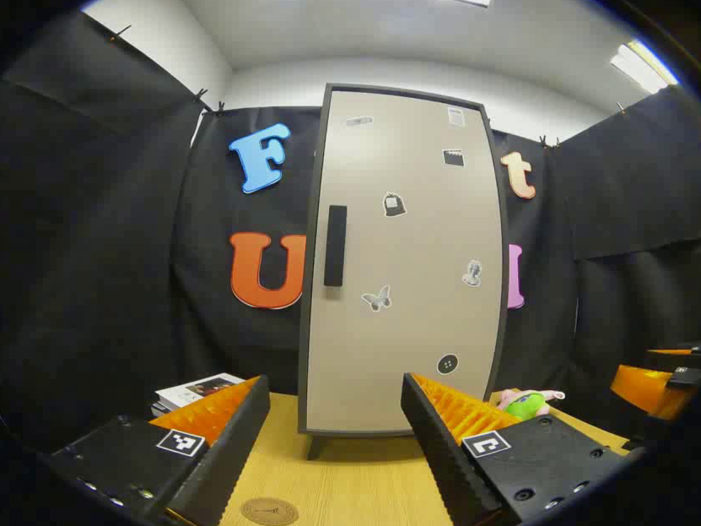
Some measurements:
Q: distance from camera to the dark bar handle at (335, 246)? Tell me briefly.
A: Depth: 460 mm.
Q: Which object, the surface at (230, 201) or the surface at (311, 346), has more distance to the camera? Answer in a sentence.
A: The surface at (230, 201), it's more distant.
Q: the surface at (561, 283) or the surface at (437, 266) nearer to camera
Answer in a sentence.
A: The surface at (437, 266) is closer.
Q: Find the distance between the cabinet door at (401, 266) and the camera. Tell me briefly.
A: 469 mm or so.
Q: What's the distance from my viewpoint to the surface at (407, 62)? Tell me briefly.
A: Close to 1439 mm.
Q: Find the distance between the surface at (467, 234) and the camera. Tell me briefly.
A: Looks like 477 mm.
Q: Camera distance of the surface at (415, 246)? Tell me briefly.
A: About 472 mm.
